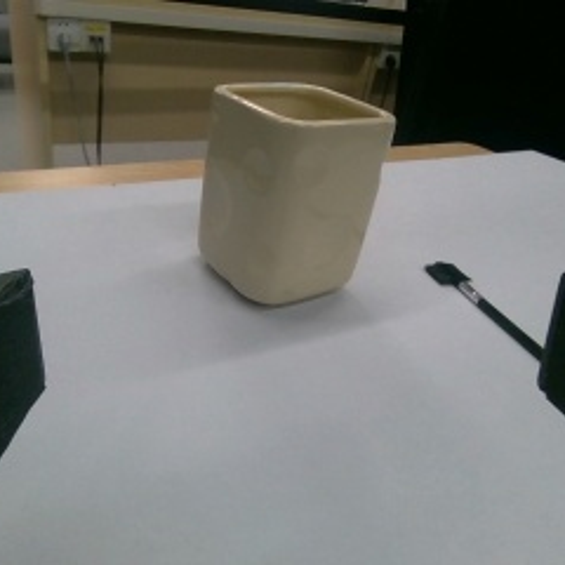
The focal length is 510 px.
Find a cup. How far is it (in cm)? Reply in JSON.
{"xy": [293, 187], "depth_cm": 25.0}
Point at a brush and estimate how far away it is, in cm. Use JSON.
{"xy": [481, 302], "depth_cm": 33.2}
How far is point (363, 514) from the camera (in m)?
0.190
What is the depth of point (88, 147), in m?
1.590
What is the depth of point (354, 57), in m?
1.863
